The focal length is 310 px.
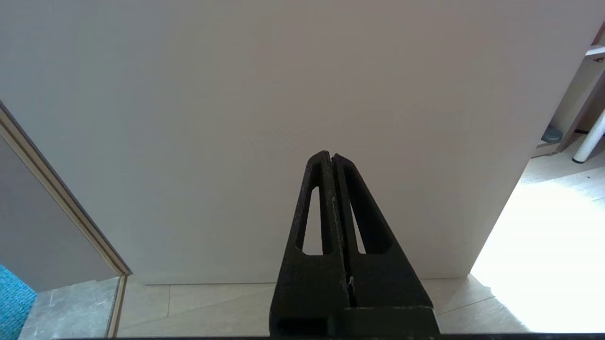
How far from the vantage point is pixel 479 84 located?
1.591 feet

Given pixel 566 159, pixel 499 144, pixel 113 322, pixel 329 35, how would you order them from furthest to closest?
pixel 566 159
pixel 113 322
pixel 499 144
pixel 329 35

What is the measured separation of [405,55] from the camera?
45.3 centimetres

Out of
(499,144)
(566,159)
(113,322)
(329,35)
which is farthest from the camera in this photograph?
(566,159)

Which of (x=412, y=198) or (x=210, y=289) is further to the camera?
(x=210, y=289)

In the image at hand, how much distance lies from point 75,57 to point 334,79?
0.394 meters

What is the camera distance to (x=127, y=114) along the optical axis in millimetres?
517

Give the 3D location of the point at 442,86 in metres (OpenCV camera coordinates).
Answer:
(0.220, -0.149, 0.486)

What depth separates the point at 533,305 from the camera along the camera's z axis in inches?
32.19

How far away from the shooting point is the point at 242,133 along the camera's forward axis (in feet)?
1.785

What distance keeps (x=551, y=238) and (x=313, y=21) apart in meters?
1.022

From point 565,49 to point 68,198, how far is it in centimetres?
95.8

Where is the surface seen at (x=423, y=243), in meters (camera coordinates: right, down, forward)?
(0.293, 0.161, 0.759)

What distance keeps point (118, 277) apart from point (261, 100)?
0.732 metres

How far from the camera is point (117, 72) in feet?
1.536

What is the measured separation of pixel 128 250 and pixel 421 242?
2.417 ft

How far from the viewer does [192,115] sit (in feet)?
1.704

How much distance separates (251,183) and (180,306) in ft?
1.541

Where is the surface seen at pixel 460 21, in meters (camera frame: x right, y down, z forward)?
(0.217, -0.221, 0.422)

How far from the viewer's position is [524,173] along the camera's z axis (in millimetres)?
1154

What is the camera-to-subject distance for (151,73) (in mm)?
469

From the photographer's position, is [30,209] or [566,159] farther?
[566,159]

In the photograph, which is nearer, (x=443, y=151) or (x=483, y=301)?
(x=443, y=151)
